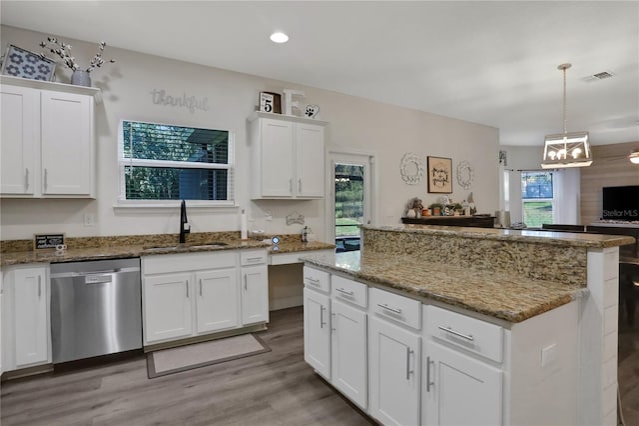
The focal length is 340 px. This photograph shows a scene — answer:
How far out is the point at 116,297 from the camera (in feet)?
9.18

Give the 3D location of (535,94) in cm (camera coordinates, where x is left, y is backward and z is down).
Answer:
(-301, -473, -165)

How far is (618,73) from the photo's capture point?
13.0ft

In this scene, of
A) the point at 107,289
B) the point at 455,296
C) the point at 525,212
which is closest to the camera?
the point at 455,296

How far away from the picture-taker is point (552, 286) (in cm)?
156

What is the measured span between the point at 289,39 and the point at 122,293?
2.67 meters

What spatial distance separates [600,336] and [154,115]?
12.7 ft

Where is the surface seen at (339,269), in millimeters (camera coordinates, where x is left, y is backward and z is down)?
(-126, -2088, 347)

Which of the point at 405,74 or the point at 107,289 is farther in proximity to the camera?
the point at 405,74

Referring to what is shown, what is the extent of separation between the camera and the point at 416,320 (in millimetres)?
1593

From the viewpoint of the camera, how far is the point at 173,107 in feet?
11.8

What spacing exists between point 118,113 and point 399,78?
10.2ft

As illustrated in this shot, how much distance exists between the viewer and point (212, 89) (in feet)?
12.4

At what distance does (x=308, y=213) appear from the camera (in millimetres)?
4410

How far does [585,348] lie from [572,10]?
8.55 ft

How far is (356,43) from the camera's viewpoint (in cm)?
323

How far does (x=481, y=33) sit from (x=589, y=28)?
90 cm

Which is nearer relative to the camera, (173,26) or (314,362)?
(314,362)

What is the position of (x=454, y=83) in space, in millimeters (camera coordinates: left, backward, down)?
(-1705, -4281, -1629)

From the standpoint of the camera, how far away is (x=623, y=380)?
97.0 inches

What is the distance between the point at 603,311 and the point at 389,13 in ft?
8.16

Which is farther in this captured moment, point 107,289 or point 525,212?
point 525,212

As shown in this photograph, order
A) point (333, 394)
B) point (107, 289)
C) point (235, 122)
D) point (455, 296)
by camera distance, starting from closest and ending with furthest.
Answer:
point (455, 296), point (333, 394), point (107, 289), point (235, 122)
